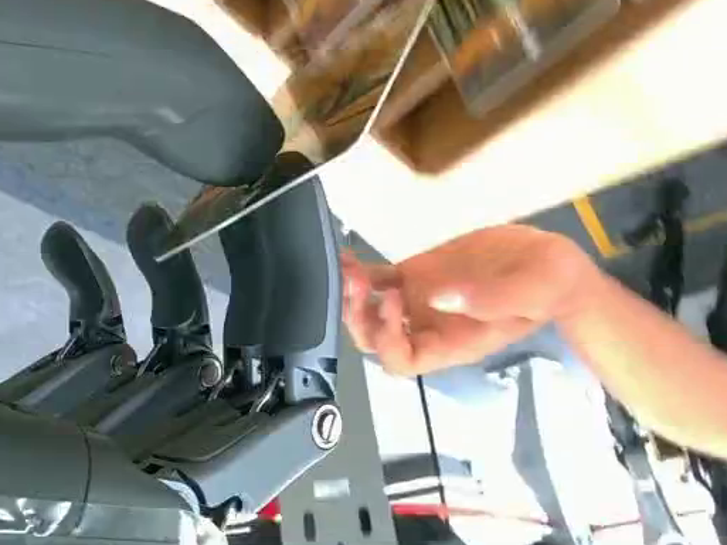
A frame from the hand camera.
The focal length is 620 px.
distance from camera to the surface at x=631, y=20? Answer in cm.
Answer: 21.6 centimeters
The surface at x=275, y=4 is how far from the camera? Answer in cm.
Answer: 24.6 centimeters
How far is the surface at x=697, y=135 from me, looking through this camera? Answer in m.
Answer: 0.524 meters
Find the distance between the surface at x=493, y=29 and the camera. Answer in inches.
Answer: 8.8 inches
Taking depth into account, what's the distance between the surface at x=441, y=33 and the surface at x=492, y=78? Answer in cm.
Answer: 2.9 centimeters
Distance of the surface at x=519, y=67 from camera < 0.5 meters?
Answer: yes
